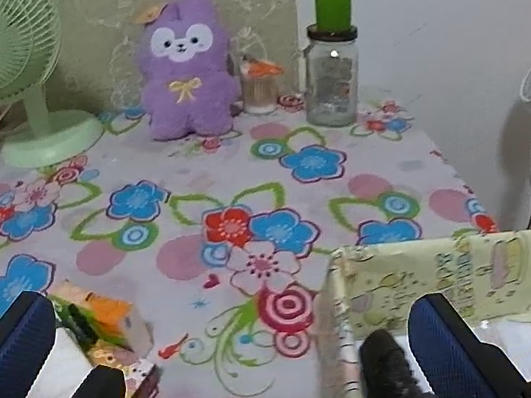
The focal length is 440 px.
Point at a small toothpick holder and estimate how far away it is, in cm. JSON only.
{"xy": [258, 87], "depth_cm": 66.4}
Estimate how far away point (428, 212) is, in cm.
44.1
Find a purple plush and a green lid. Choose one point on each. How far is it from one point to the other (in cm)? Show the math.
Purple plush: pixel (191, 66), depth ≈ 61.0 cm
Green lid: pixel (333, 12), depth ≈ 55.6 cm
Offset in the image plane ≈ 20.6 cm
Depth offset = 61.0 - 55.6 = 5.4 cm
Distance = √(offset in the image plane² + depth offset²) = √(20.6² + 5.4²) = 21.3 cm
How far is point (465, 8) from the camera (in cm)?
67.1
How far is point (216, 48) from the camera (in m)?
0.63
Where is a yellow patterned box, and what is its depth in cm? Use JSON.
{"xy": [482, 276], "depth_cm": 26.4}
